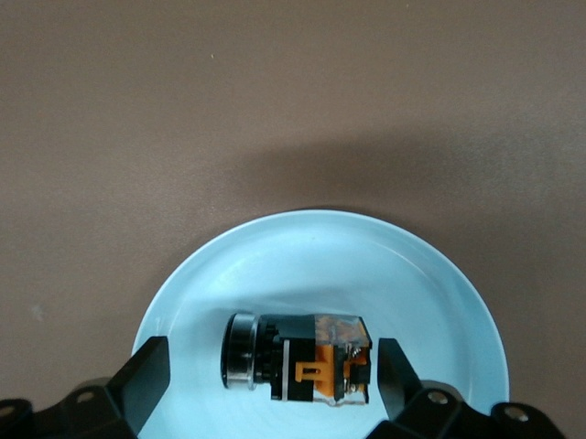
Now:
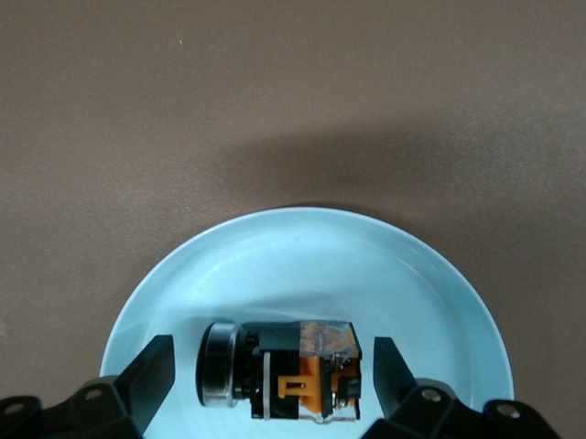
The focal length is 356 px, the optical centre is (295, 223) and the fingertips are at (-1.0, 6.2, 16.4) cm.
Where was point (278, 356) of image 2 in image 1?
[296, 344]
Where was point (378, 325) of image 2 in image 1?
[386, 319]
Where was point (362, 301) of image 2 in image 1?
[371, 296]
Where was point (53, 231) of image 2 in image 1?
[88, 226]
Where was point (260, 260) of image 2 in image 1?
[278, 257]
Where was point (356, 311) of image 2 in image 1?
[366, 306]
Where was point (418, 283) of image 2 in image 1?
[424, 282]
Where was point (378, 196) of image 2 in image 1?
[389, 201]
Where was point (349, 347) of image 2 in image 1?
[360, 338]
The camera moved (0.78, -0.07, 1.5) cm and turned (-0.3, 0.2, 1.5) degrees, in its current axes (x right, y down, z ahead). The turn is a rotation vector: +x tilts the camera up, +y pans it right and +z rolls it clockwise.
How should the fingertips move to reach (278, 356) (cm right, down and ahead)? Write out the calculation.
Match in image 1: (296, 344)
Lens distortion: small
With the camera's turn undone = (296, 344) rotated by (0.3, -0.2, -1.5) degrees = (298, 342)
Disparity in x = 298 - 278 = 20 px
Pixels from centre = 298 - 295 = 3 px
Depth = (focal length * move right - pixels from centre * move ahead) / disparity = (356 * 0.78 - 3 * 1.5) / 20 = (277.68 - 4.5) / 20 = 273.18 / 20 = 13.7 cm
Right of the camera = (x - centre x) * depth / focal length = (278 - 295) * 13.7 / 356 = -0.7 cm
Down from the camera = (y - centre y) * depth / focal length = (356 - 223) * 13.7 / 356 = 5.1 cm
Offset = (right, down, depth) - fingertips = (-0.7, 5.1, 13.7) - (-1.0, 6.2, 16.4) = (0.3, -1.1, -2.7) cm
Between the fingers? maybe
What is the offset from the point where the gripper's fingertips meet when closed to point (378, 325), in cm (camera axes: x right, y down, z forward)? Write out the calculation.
Match in image 1: (386, 319)
Lens distortion: small
With the camera's turn undone = (386, 319) rotated by (0.3, -0.2, -1.5) degrees = (387, 315)
Disparity in y = 315 - 325 = -10 px
Pixels from centre = 315 - 223 = 92 px
Depth = (focal length * move down - pixels from centre * move ahead) / disparity = (356 * (-0.07) - 92 * 1.5) / (-10) = (-24.92 - 138) / (-10) = -162.92 / (-10) = 16.3 cm
Right of the camera = (x - centre x) * depth / focal length = (378 - 295) * 16.3 / 356 = 3.8 cm
Down from the camera = (y - centre y) * depth / focal length = (325 - 223) * 16.3 / 356 = 4.7 cm
Offset = (right, down, depth) - fingertips = (3.8, 4.7, 16.3) - (-1.0, 6.2, 16.4) = (4.8, -1.5, -0.1) cm
Between the fingers? maybe
